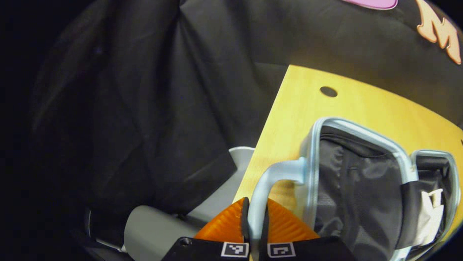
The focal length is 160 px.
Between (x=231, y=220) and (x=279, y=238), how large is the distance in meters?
0.04

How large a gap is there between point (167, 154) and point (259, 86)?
1.681 feet

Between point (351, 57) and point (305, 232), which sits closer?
point (305, 232)

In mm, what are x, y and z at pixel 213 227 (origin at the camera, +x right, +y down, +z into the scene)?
(-15, 72, 86)

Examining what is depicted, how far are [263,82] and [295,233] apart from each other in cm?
63.2

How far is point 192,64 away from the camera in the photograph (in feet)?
1.79

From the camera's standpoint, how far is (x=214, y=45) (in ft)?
1.69

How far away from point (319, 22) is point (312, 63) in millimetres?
178

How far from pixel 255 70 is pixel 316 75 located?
9.50 inches

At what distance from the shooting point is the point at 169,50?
0.46m

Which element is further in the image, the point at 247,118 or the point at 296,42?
the point at 247,118

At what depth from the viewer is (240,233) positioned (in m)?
0.08

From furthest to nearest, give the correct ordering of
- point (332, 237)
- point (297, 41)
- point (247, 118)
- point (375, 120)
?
point (247, 118) → point (297, 41) → point (375, 120) → point (332, 237)

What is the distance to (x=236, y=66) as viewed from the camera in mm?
586

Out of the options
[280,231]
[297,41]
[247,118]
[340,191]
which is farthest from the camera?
[247,118]

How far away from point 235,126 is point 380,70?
2.424 feet

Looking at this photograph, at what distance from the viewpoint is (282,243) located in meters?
0.06

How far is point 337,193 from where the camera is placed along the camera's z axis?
0.632 feet

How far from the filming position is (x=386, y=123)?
285 millimetres

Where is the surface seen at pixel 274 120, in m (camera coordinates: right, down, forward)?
(0.098, -0.025, 0.353)

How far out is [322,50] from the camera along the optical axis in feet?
1.29

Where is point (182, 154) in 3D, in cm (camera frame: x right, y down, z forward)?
(-22.7, 12.4, 69.4)

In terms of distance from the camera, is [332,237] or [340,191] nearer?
[332,237]
